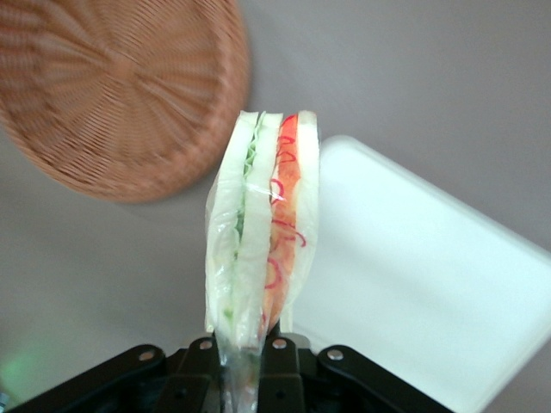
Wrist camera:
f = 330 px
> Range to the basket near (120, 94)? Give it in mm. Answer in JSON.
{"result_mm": 388}
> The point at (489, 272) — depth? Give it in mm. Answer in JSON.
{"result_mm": 422}
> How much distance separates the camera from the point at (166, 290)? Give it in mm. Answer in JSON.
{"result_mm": 461}
